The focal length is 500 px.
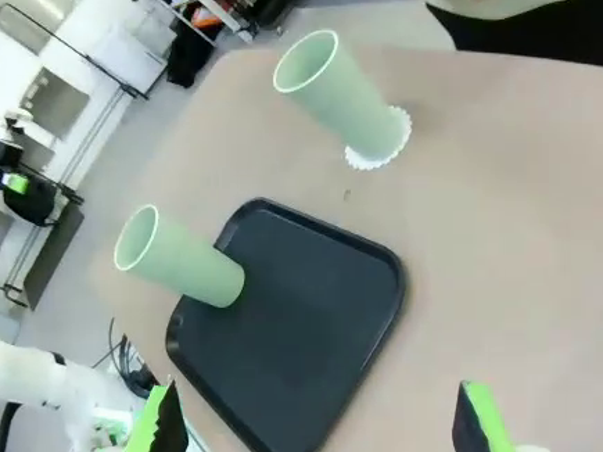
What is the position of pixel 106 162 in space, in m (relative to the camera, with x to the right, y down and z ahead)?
(-1.582, -0.525, 3.841)

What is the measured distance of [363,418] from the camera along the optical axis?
0.458 meters

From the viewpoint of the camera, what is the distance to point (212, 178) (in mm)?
847

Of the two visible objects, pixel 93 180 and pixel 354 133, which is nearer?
pixel 354 133

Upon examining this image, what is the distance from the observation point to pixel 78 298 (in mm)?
3071

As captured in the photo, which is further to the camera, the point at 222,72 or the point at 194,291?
the point at 222,72

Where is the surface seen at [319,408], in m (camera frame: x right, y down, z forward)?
(0.018, 0.187, 0.493)

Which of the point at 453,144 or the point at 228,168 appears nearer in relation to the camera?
the point at 453,144

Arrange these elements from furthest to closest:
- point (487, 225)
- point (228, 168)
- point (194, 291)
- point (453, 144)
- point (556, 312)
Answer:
point (228, 168)
point (194, 291)
point (453, 144)
point (487, 225)
point (556, 312)

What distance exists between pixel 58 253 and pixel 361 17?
2871 millimetres

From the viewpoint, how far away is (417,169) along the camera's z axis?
563 mm

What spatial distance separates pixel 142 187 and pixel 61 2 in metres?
3.379

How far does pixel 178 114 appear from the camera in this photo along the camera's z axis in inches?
131.89

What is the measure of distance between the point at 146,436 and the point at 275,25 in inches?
126.35

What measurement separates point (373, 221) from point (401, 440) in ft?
0.819

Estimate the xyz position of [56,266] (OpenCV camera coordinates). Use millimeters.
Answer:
(-1931, 299, 3614)

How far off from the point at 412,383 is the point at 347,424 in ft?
0.260

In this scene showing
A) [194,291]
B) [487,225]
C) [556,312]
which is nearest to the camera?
[556,312]

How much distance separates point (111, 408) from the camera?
87.3 cm

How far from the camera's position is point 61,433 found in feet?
8.234

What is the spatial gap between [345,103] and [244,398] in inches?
14.04

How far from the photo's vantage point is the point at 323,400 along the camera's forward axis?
19.46 inches

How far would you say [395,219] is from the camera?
550 mm
